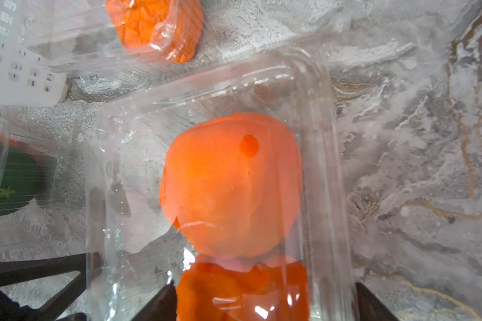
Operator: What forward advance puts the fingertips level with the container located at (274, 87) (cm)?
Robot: 10.6 centimetres
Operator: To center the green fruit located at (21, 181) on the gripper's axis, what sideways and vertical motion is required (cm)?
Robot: Left: 24.5 centimetres / down: 2.1 centimetres
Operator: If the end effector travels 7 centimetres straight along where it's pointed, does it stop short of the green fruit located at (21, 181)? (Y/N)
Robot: Y
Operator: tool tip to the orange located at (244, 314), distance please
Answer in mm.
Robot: 10 millimetres
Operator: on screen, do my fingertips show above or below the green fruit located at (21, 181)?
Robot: Below
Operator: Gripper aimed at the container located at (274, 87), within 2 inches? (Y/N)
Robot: N
